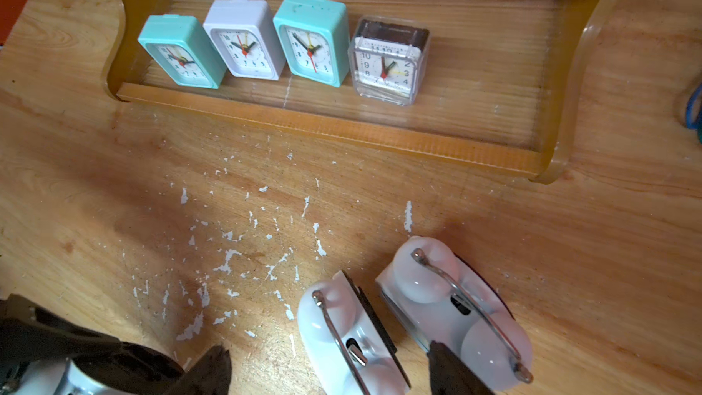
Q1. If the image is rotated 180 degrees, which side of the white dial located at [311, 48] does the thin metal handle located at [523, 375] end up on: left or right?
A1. left

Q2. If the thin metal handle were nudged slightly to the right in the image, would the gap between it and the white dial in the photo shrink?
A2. no

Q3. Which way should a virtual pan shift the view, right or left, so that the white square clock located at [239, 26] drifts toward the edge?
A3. right

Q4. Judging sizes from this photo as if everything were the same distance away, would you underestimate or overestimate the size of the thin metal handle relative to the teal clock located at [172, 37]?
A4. overestimate

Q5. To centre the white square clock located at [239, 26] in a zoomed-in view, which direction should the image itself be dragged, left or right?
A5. right

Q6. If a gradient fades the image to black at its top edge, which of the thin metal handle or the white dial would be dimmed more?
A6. the white dial

